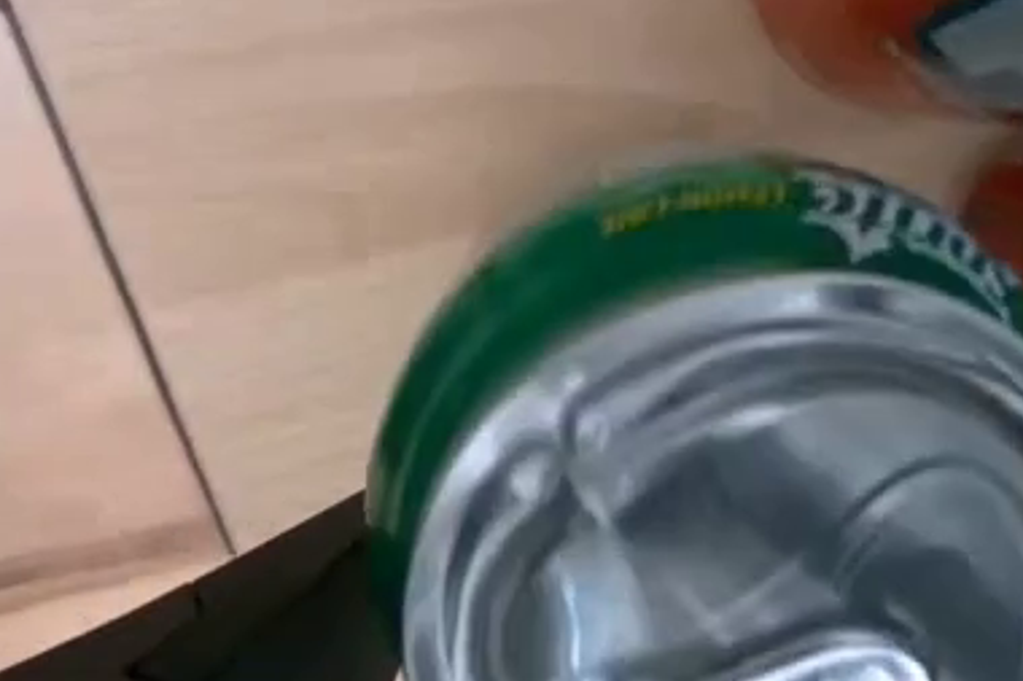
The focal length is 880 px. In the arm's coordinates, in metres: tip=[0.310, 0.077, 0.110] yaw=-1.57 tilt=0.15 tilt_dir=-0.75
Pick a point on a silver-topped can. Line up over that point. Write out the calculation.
Silver-topped can: pixel (760, 512)
Spot straight below the gripper: (703, 502)
Offset right in the picture: about -0.004 m
Offset up in the picture: about 0.017 m
Picture right, in the arm's axes = (cos(yaw), sin(yaw)) = (cos(-1.57), sin(-1.57)) = (0.001, -1.000)
Picture up, in the arm's axes = (-sin(yaw), cos(yaw)) = (1.000, 0.001)
Move = offset right * picture right + offset up * picture up = -0.004 * (0.001, -1.000) + 0.017 * (1.000, 0.001) = (0.017, 0.004) m
Goal = tip + move = (0.310, 0.077) + (0.017, 0.004) = (0.327, 0.081) m
Length of the move = sqrt(0.017^2 + 0.004^2) = 0.017 m
Lined up before the move (within 0.02 m)? 0.017 < 0.02, so yes
